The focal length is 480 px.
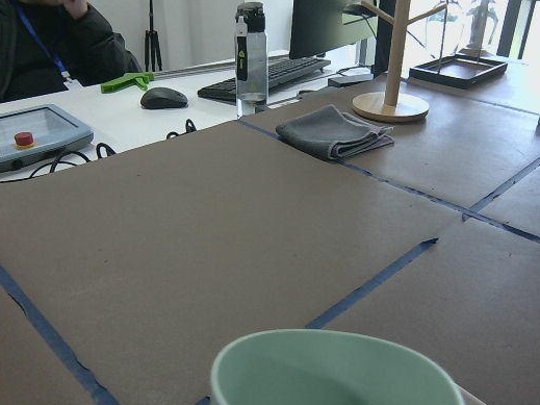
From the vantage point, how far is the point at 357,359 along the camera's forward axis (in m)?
0.173

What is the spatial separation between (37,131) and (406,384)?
0.930 metres

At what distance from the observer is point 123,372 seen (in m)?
0.325

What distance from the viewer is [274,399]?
0.171 m

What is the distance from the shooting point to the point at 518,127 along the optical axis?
74.9cm

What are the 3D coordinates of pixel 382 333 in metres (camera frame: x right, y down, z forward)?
(0.083, 0.097, 0.354)

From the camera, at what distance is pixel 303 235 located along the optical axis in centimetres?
47.5

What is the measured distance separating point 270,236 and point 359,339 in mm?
302

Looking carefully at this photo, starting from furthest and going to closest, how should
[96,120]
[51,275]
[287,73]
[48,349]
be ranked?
[287,73], [96,120], [51,275], [48,349]

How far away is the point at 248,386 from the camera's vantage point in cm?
16.4

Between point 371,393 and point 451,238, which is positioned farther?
point 451,238

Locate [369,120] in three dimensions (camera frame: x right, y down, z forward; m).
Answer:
(0.161, -0.133, 0.780)

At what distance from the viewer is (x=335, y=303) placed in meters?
0.385

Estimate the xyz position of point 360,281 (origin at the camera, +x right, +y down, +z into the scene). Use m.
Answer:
(0.077, 0.068, 0.409)

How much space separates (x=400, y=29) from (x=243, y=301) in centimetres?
55.1

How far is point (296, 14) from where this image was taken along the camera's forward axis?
0.961 meters

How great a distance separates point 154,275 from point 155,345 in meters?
0.085

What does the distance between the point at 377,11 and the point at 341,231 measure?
45.7 centimetres

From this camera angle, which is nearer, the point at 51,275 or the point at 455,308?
the point at 455,308

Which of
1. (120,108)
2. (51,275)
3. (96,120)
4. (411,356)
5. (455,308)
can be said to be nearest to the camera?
(411,356)

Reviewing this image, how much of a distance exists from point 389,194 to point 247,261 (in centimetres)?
20.7

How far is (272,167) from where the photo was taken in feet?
2.025

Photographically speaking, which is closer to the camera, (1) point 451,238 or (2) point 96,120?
(1) point 451,238
